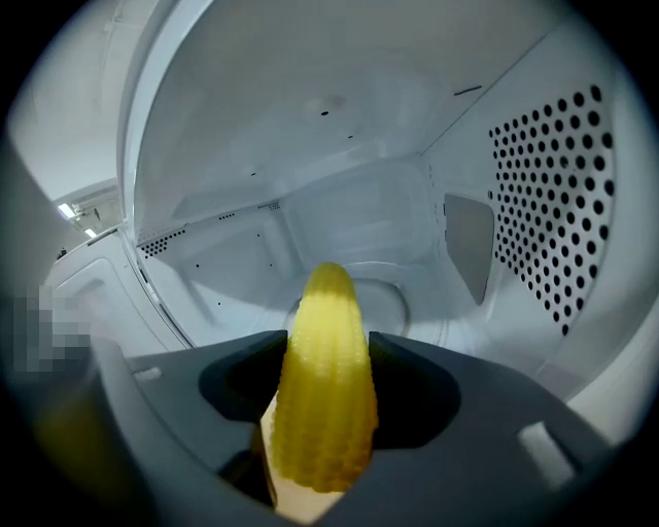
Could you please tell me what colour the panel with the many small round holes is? The panel with the many small round holes is white.
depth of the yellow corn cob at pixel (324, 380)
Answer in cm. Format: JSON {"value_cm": 6.6}
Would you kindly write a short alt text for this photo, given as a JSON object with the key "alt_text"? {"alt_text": "A gripper holds a yellow corn cob in front of the open, pale interior of a microwave."}
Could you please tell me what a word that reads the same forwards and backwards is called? A palindrome
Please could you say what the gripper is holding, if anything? A corn cob
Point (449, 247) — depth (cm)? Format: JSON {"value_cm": 15.2}
